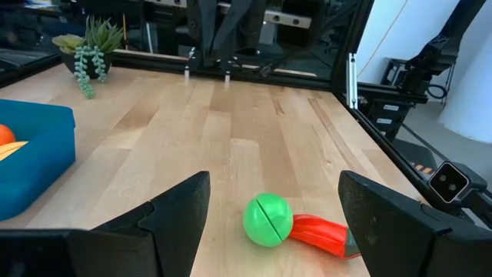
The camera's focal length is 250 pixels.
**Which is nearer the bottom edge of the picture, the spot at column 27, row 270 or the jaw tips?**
The spot at column 27, row 270.

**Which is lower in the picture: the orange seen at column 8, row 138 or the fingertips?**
The fingertips.

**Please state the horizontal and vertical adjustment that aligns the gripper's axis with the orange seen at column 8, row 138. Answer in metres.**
0.289 metres left, 0.038 metres down.

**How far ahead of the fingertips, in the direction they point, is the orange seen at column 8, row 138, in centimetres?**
17.2 centimetres.

